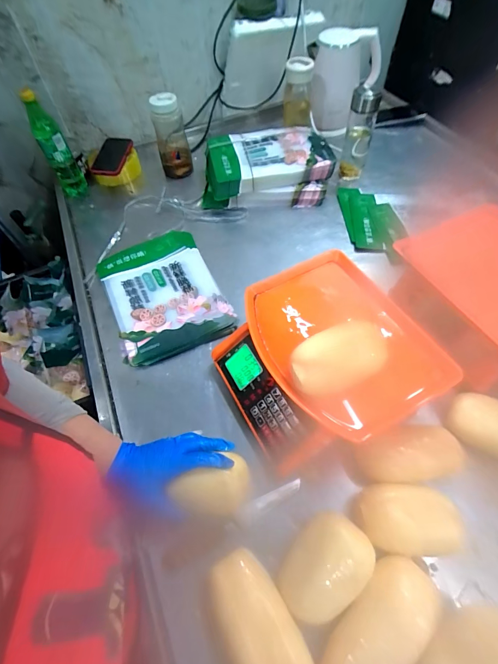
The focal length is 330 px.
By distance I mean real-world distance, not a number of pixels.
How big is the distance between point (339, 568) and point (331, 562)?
0.035ft

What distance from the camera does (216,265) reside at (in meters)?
0.79

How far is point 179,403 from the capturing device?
57.7 centimetres

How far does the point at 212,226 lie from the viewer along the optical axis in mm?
822

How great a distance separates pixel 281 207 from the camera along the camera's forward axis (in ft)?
2.75

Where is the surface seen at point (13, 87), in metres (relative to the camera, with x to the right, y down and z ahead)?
(-0.540, -0.563, 0.759)

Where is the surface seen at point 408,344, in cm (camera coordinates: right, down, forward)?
(22.6, 1.8, 46.9)

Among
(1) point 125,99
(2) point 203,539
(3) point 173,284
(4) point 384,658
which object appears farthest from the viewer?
(1) point 125,99

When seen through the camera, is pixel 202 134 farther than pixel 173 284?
Yes

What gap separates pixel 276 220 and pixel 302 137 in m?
0.25

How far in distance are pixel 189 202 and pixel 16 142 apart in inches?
18.55

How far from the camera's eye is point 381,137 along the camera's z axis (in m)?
1.03

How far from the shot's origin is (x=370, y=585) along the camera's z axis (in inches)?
15.50

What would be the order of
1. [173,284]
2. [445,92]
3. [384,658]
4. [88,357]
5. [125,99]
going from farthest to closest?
[445,92], [125,99], [173,284], [88,357], [384,658]

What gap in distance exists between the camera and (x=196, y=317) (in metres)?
0.65

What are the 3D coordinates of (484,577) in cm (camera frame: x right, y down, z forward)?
(30.0, 31.3, 42.0)

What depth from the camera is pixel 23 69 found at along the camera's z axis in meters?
0.74

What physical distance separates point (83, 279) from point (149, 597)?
1.914 feet

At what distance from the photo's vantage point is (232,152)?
32.58 inches

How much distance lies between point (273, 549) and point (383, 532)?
6.05 inches

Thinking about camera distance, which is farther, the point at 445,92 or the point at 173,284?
the point at 445,92

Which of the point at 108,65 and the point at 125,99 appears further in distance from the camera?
the point at 125,99

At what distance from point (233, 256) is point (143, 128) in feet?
1.66
